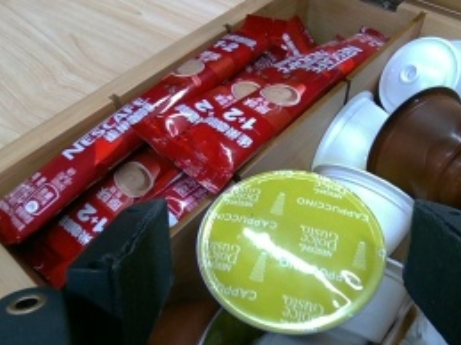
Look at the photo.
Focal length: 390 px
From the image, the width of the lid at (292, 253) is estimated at 5.2 cm.
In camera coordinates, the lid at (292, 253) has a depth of 10.6 cm.
